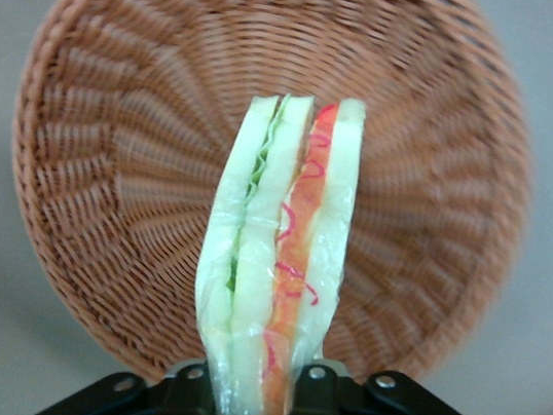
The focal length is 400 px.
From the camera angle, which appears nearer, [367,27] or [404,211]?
[367,27]

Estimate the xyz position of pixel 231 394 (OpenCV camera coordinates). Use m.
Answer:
(-0.013, 0.053, 0.113)

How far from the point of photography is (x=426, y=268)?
0.809 ft

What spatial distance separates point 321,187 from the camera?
0.144m

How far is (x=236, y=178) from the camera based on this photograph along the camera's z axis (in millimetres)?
150

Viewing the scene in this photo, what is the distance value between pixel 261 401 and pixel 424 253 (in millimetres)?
172

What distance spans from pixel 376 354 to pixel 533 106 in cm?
18.2

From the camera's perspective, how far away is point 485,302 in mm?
211

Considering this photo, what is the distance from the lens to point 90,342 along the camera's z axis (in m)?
0.339

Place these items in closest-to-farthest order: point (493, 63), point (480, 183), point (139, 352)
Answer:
point (493, 63) → point (480, 183) → point (139, 352)

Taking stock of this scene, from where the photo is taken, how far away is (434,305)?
23.3 cm

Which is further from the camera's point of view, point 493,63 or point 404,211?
point 404,211

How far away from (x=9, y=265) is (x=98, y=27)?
217 millimetres

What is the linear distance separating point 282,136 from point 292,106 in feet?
0.057

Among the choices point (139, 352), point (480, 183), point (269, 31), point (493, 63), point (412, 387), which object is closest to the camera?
point (412, 387)

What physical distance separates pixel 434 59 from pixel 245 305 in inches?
6.45

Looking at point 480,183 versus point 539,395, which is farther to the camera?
point 539,395

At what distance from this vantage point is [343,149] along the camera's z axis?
0.153m

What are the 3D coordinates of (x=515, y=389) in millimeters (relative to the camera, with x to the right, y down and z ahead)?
(179, 136, 286)

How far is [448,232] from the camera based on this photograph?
0.235 meters

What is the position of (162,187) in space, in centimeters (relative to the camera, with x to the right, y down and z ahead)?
(-7.8, -1.4, 27.7)

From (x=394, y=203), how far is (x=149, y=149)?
0.542 feet

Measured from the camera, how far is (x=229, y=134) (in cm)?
25.9
